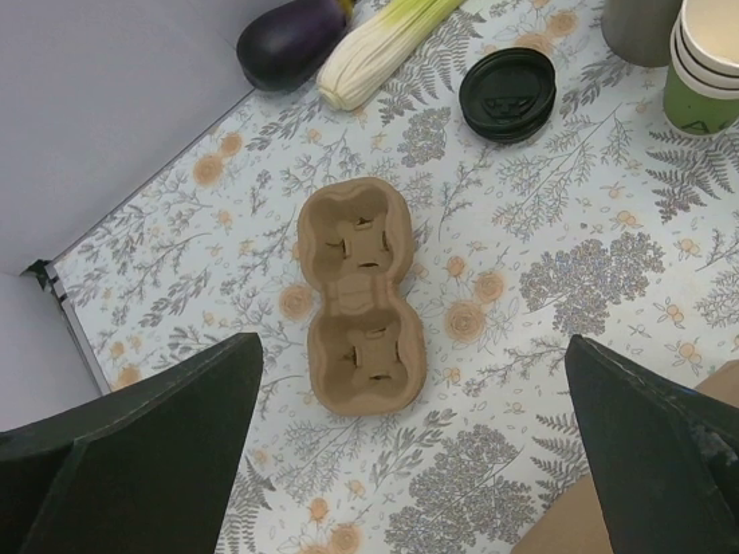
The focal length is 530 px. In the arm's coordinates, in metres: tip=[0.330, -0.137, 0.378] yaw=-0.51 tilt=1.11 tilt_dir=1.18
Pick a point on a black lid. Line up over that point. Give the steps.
Black lid: at (507, 91)
Going straight down, the gripper lands at: (507, 385)
Offset right in the image: about 0.013 m
Offset up in the image: about 0.280 m
Image right, in the arm's axes = (cos(yaw), sin(yaw)) = (cos(-0.51), sin(-0.51)) = (0.873, -0.488)
Image up, in the arm's axes = (-sin(yaw), cos(yaw)) = (0.488, 0.873)
Move = offset right * image right + offset up * image up = 0.013 * (0.873, -0.488) + 0.280 * (0.488, 0.873) = (0.148, 0.238) m
Goal = tip + move = (0.330, -0.137) + (0.148, 0.238) = (0.478, 0.101) m
Distance to move = sqrt(0.148^2 + 0.238^2) = 0.280 m
Lined up before moving (within 0.02 m)? 0.280 >= 0.02, so no
